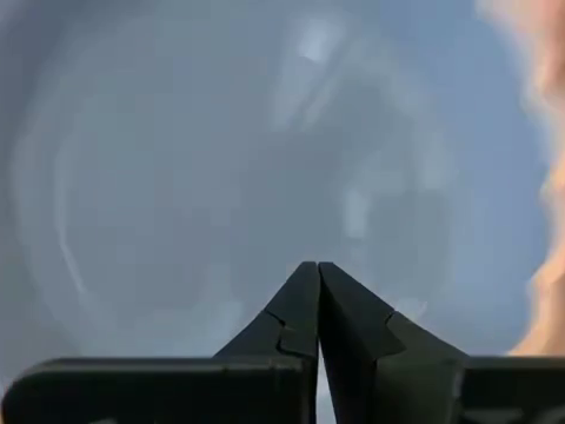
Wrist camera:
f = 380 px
From the viewpoint of this photo, the surface at column 505, row 25 is 12.7 centimetres away.
In this image, the depth of the surface at column 281, row 53 is roughly 12.8 centimetres.
Along the camera's viewing axis, the surface at column 123, row 35 is 12.7 centimetres out.
Measured from the camera, the surface at column 105, row 171 is 13.2 centimetres away.
The surface at column 446, row 44 has a depth from the camera of 12.8 centimetres.
The z-distance from the camera to the surface at column 157, row 57 is 12.8 centimetres.
